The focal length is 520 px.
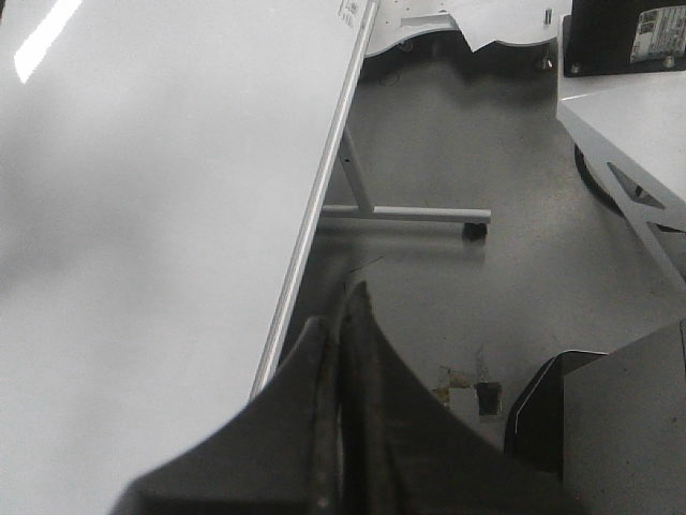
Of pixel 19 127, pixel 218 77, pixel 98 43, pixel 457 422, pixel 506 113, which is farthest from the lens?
pixel 506 113

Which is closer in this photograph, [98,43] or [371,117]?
[98,43]

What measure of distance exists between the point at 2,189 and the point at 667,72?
19.90 inches

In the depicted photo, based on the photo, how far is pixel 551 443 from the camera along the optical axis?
870mm

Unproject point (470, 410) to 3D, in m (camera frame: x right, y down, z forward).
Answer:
(0.262, 0.367, 1.100)

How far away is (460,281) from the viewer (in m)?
1.262

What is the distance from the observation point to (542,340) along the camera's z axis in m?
1.139

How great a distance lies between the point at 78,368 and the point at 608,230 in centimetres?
119.0

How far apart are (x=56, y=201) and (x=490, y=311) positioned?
1.008 meters

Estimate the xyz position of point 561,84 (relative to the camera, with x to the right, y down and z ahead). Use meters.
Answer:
(0.187, -0.129, 0.457)

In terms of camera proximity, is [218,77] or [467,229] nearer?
[218,77]

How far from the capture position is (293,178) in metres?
0.526

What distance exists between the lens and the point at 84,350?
373mm

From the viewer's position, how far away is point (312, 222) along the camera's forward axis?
537 millimetres

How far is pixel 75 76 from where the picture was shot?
0.401 metres

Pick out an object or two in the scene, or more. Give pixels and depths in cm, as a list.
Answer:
- board stand (401,212): 128.7 cm
- floor (473,291): 124.0 cm

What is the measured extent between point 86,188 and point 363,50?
39.5 cm

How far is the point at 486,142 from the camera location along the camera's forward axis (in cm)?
147.2
